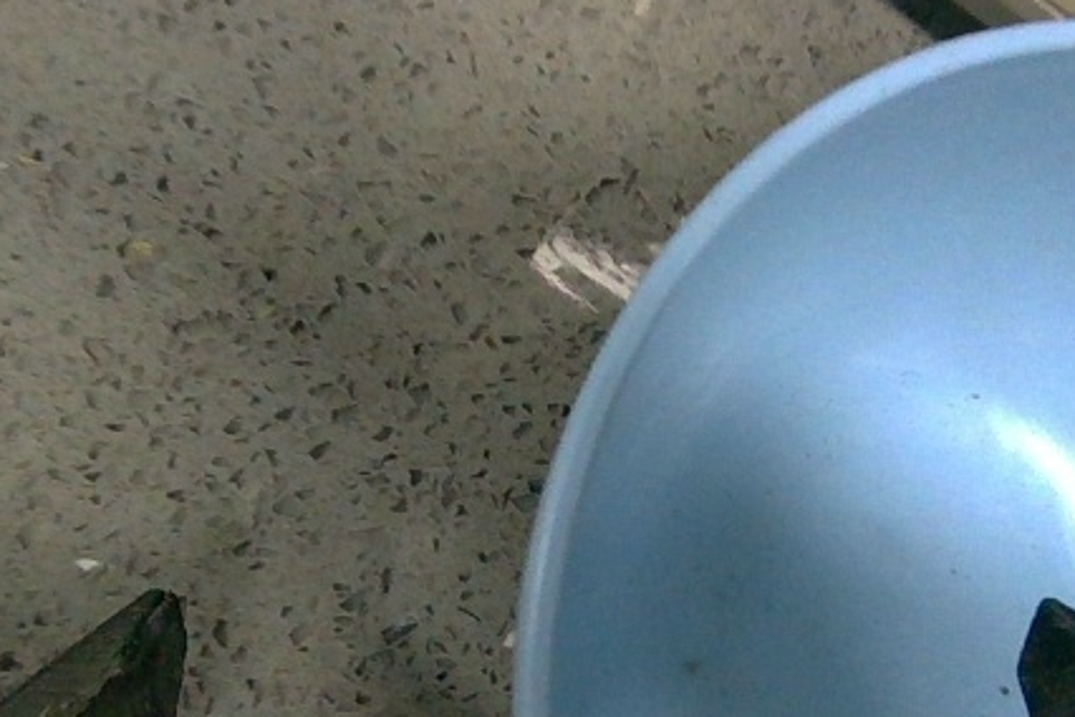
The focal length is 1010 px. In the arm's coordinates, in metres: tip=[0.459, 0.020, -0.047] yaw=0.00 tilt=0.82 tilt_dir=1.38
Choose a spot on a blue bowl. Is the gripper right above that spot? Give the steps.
Blue bowl: at (962, 364)
Spot straight below the gripper: (516, 656)
Offset right in the image ≈ 0.058 m
Offset up in the image ≈ 0.040 m
Image right, in the arm's axes = (cos(yaw), sin(yaw)) = (cos(0.00), sin(0.00)) = (1.000, 0.000)
Image up, in the arm's axes = (-sin(yaw), cos(yaw)) = (0.000, 1.000)
Move = offset right * image right + offset up * image up = 0.058 * (1.000, 0.000) + 0.040 * (0.000, 1.000) = (0.058, 0.040) m
New position = tip + move = (0.459, 0.020) + (0.058, 0.040) = (0.517, 0.060) m
Distance to move = sqrt(0.058^2 + 0.040^2) = 0.070 m
Lined up (within 0.02 m)? 0.070 >= 0.02, so no
